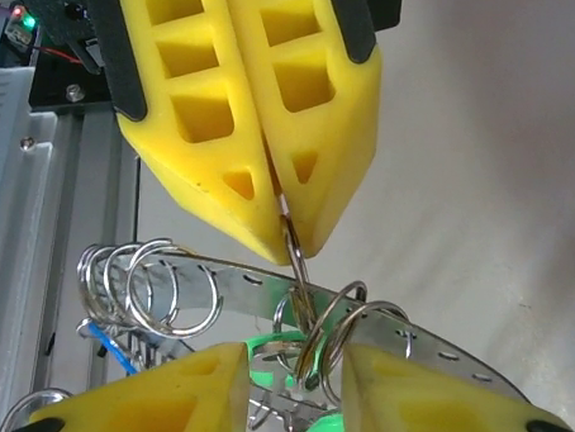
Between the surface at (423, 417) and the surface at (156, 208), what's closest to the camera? surface at (423, 417)
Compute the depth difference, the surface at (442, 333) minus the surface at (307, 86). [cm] 18.9
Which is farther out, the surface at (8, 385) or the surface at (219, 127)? surface at (8, 385)
